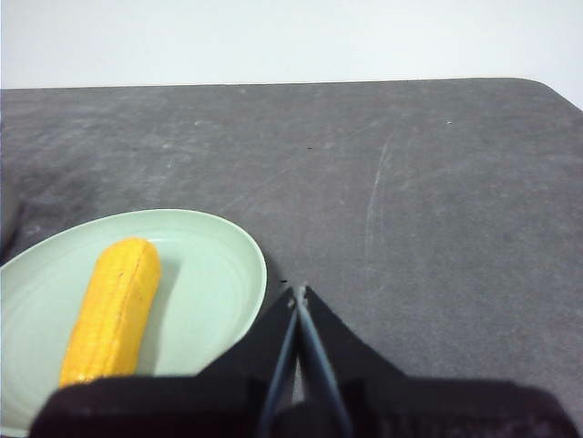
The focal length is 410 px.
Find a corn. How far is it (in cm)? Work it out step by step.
Pixel: (114, 306)
Opposite edges: (81, 307), (144, 324)
Span in pixels = sqrt((144 - 81)^2 + (324 - 307)^2) = 65 px
Real span: about 3.8 cm
Depth = focal length * real span / span in pixels = 410 * 3.8 / 65 = 24.0 cm
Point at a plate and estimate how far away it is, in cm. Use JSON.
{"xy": [229, 275], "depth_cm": 31.1}
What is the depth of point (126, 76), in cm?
76.3
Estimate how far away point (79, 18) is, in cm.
71.5
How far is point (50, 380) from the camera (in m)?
0.24
